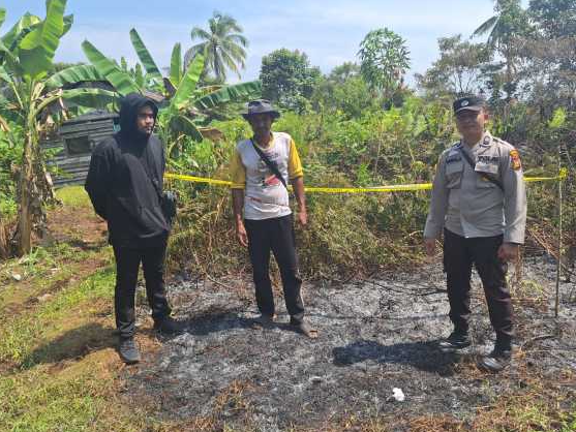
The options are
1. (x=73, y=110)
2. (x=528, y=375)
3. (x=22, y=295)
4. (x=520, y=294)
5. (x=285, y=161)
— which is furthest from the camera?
(x=73, y=110)

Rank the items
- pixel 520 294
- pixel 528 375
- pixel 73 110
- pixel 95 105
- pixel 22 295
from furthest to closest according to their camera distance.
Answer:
1. pixel 73 110
2. pixel 95 105
3. pixel 22 295
4. pixel 520 294
5. pixel 528 375

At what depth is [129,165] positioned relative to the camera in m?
3.10

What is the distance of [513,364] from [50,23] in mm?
6225

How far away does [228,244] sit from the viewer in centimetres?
510

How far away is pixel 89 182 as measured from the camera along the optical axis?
306cm

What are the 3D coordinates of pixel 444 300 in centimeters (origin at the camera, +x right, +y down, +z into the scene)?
(147, 80, 419)

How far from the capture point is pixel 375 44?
29950mm

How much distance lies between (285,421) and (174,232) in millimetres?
3017

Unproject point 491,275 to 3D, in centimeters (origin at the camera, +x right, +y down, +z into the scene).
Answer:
(134, 39, 292)

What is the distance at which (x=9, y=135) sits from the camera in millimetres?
6629

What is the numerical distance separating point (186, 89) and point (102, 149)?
4478 mm

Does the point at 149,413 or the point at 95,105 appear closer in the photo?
the point at 149,413

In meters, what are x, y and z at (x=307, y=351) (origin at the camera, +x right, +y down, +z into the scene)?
(0.15, 1.03, 3.34)

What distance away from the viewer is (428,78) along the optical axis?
78.9ft

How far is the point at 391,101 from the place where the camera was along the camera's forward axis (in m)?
15.9

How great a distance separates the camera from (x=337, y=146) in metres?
7.33

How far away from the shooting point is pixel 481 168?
2815 mm

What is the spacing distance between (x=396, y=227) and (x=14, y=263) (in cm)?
512

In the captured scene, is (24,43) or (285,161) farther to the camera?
(24,43)

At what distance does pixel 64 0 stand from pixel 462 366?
600cm

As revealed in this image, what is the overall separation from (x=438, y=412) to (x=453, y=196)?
138 centimetres

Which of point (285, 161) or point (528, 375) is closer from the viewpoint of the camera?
point (528, 375)
